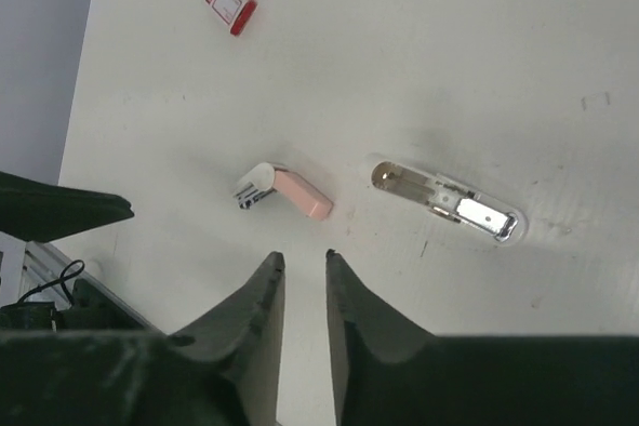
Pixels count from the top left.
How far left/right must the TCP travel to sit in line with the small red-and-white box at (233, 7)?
left 0.078 m
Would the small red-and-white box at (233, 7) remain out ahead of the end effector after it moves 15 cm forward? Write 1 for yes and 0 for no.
1
